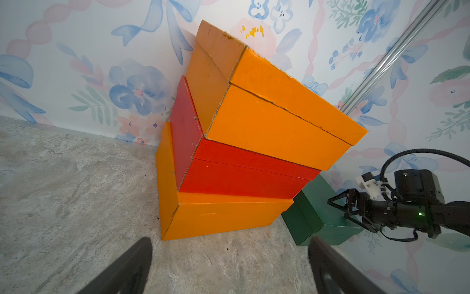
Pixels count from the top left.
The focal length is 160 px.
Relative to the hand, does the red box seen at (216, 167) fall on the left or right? Left.
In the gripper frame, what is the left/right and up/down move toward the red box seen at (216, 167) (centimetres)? 2.7 cm to the left, 6.5 cm down.
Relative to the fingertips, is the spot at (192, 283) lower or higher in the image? Lower.
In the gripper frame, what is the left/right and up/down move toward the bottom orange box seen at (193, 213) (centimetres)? 7.2 cm to the left, 15.2 cm down.
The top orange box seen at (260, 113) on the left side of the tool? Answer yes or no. No.
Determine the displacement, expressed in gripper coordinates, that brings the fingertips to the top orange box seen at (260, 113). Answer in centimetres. 4.0 cm to the right, 2.6 cm up, 16.6 cm forward.
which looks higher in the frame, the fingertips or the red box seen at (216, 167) The red box seen at (216, 167).
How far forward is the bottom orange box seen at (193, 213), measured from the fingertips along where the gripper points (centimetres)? Approximately 16.4 cm.
